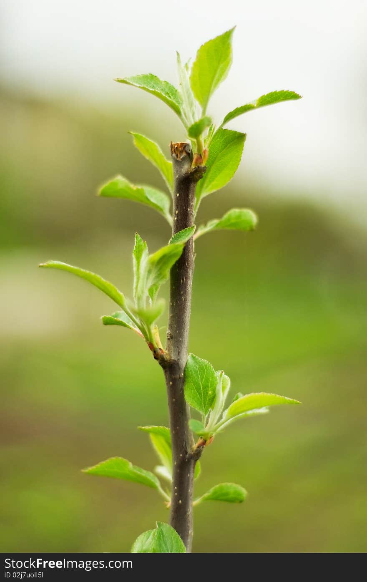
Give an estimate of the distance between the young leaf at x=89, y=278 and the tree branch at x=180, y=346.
4.9 cm.
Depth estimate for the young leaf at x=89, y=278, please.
25.1 cm.
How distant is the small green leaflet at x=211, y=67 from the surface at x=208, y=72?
0.3 cm.
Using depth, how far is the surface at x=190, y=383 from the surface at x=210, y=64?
12.2 cm.
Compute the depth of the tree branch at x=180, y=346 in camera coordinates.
27.4 cm.
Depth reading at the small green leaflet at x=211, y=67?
25.7 cm.
